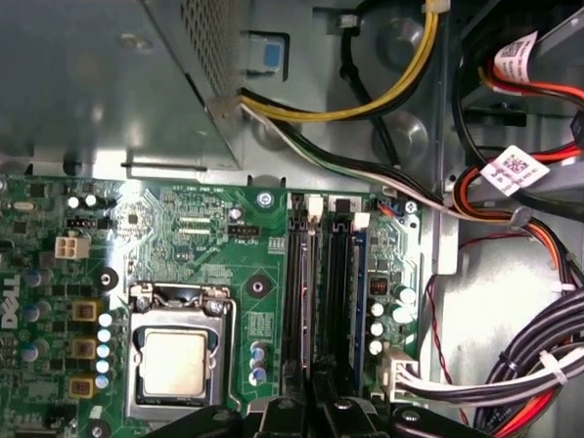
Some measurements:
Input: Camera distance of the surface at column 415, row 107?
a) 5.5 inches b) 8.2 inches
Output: b
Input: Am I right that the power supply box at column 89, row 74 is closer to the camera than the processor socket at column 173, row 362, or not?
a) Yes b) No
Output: a
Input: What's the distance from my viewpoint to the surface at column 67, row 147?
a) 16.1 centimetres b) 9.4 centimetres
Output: a
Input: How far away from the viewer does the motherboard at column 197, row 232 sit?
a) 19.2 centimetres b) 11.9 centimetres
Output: a
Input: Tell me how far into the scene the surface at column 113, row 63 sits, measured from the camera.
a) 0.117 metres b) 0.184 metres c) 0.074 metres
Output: c
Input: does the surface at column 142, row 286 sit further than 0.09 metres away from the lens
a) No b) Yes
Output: b
